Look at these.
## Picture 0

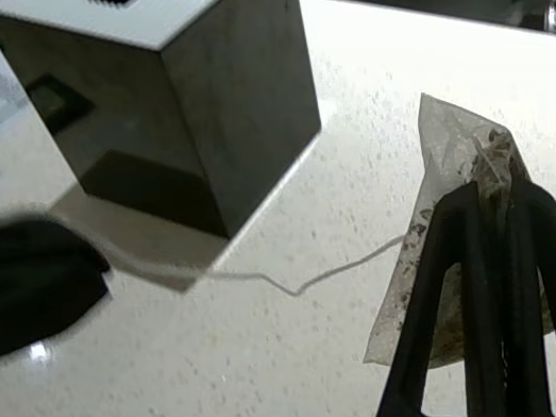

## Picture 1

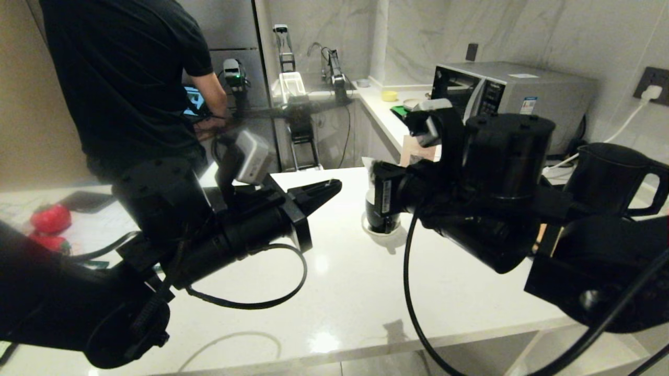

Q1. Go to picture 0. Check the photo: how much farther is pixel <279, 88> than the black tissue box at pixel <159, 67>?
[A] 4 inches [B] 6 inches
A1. [A]

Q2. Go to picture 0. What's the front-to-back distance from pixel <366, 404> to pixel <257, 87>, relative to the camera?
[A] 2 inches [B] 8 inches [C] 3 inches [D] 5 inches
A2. [C]

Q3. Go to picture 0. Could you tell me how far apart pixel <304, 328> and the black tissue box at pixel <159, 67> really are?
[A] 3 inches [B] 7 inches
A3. [B]

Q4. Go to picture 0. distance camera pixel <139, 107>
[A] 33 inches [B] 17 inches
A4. [B]

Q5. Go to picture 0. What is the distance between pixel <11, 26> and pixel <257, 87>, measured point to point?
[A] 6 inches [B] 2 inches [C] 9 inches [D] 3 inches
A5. [A]

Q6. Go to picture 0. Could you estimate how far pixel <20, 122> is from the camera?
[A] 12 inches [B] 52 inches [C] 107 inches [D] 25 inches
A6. [D]

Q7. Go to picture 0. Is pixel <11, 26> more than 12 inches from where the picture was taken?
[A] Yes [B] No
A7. [A]

